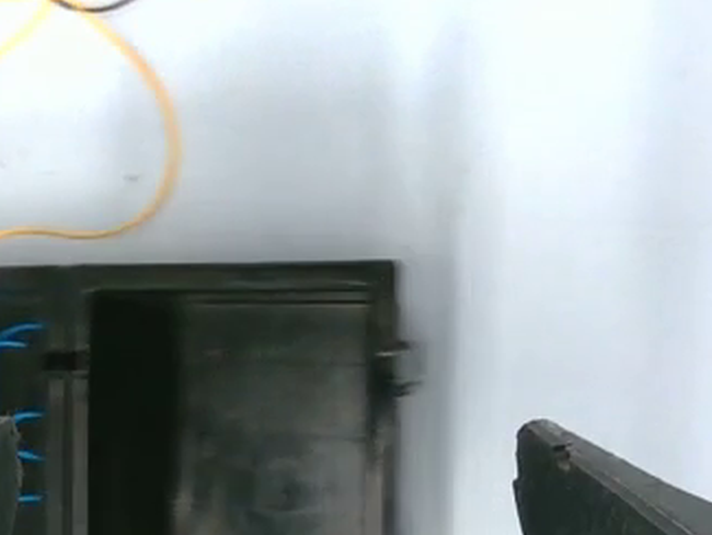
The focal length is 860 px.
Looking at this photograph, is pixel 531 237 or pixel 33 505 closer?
pixel 531 237

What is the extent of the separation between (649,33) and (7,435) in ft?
0.968

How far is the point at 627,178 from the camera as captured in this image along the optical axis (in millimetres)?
344

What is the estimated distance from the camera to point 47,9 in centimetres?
40.0

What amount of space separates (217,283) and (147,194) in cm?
11.1

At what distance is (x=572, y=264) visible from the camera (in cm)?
34.4

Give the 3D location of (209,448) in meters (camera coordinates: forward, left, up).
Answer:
(0.361, 0.063, -0.078)

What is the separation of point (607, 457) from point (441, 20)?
27.3 centimetres

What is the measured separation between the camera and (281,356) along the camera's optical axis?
0.358 metres

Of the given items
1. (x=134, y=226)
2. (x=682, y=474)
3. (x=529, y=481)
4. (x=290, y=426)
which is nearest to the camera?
(x=529, y=481)

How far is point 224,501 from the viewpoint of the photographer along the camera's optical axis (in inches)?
14.07

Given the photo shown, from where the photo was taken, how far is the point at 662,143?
1.125 ft

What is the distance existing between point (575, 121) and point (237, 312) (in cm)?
15.5

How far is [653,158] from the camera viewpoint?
13.49 inches

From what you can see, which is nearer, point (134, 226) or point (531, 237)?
point (531, 237)

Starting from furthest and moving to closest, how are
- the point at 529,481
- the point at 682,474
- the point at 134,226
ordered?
the point at 134,226
the point at 682,474
the point at 529,481

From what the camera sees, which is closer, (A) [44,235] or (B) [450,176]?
(B) [450,176]

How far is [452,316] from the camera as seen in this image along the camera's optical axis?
0.351 metres

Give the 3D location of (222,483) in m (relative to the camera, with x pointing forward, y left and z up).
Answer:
(0.358, 0.057, -0.093)

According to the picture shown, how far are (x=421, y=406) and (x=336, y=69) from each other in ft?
0.478

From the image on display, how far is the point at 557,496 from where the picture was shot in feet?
0.420

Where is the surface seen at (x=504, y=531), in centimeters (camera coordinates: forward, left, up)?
(33.9, -5.9, -10.5)

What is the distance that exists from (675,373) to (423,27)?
0.170 meters
